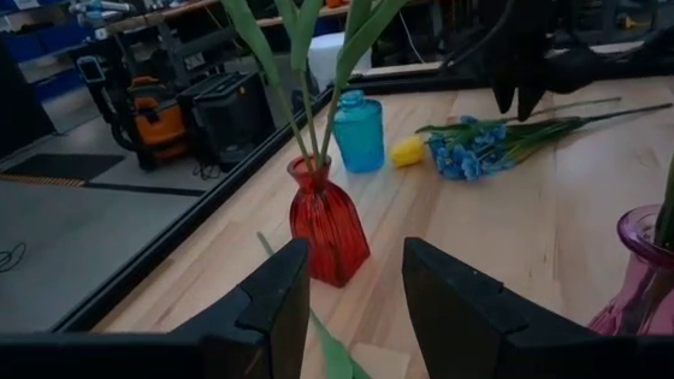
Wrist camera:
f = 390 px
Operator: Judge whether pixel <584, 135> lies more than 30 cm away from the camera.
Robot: yes
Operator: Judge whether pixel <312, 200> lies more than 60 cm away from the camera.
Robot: no
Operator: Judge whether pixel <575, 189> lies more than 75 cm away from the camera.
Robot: no
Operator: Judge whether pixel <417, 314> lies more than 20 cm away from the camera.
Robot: no
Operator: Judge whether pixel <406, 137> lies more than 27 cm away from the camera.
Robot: yes
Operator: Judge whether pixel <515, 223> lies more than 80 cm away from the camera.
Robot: no
